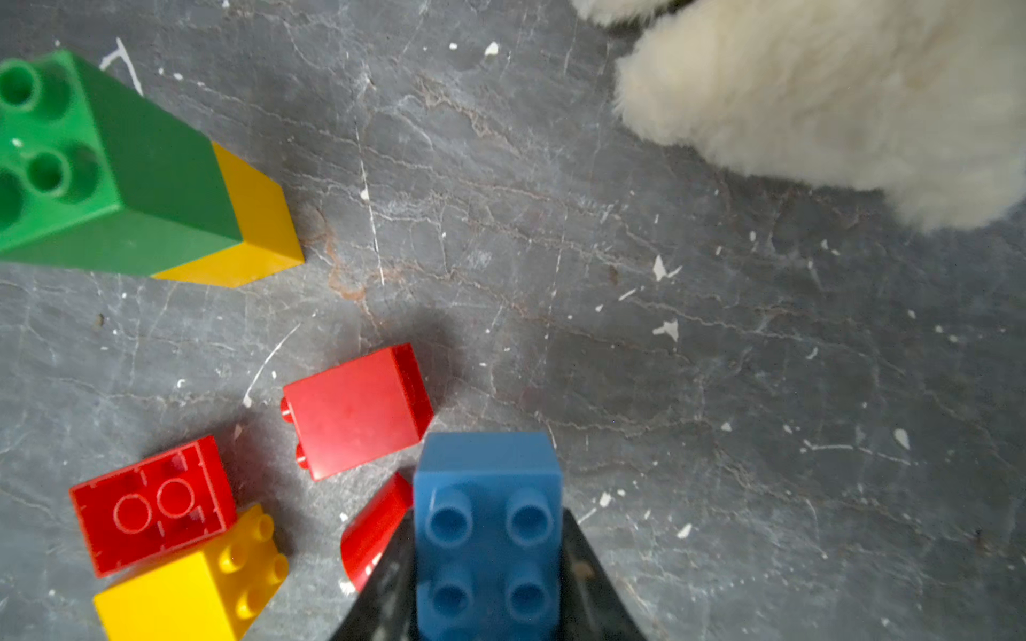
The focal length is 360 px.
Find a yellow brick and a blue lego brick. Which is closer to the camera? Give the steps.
Yellow brick: pixel (201, 597), depth: about 11.9 cm
Blue lego brick: pixel (489, 477), depth: about 7.3 cm
Comparison: 7.3 < 11.9
Answer: blue lego brick
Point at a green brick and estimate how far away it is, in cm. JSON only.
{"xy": [115, 201], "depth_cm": 7.4}
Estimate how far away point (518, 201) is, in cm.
15.1
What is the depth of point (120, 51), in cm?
14.7
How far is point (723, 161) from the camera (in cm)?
13.7
